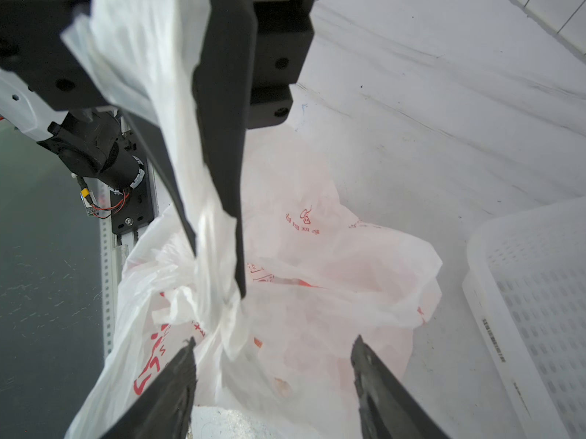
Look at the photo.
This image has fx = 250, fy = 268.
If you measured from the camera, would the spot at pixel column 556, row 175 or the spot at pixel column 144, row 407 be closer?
The spot at pixel column 144, row 407
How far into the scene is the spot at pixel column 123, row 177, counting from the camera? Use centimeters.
About 37.3cm
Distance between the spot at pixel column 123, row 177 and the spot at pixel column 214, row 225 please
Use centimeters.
About 40.0cm
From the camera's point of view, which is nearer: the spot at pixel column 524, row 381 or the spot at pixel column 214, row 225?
The spot at pixel column 214, row 225
